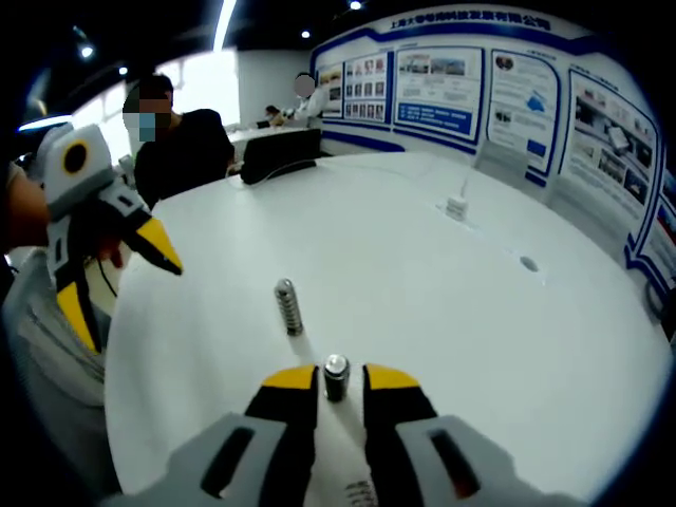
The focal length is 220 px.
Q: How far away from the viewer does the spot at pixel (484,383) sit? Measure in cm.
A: It's 14.1 cm away.
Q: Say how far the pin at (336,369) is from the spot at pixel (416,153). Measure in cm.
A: approx 104.2 cm
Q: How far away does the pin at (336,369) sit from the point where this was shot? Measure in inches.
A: The camera is 4.2 in from the pin at (336,369).
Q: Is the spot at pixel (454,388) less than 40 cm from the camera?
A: yes
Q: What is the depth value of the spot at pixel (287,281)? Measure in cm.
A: 15.8 cm.
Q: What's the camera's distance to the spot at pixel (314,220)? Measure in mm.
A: Somewhere near 353 mm.
